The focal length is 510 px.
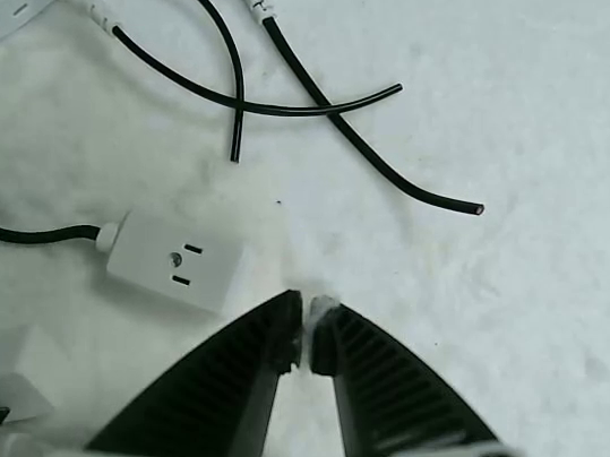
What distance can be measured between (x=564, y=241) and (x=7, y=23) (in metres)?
0.243

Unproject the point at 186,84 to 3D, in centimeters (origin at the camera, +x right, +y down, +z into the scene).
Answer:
(-4.7, -5.8, 21.0)

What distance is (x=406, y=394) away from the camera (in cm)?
9.9

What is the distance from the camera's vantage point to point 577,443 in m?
0.188

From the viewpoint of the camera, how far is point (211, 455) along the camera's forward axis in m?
0.081

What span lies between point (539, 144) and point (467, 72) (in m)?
0.043

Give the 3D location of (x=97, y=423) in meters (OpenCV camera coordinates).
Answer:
(-0.077, 0.073, 0.193)

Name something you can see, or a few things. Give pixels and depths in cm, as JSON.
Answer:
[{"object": "white socket", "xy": [173, 263], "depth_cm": 18.7}]

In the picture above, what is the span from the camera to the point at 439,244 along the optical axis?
205 mm

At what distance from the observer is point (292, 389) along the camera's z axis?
194 millimetres

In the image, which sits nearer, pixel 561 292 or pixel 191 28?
pixel 561 292

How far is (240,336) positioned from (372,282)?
0.093m

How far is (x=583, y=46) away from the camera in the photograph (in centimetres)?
22.1

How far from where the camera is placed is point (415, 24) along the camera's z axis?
0.734 feet

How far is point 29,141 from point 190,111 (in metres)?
0.065

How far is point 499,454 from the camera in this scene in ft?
0.258

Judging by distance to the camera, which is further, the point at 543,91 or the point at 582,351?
the point at 543,91
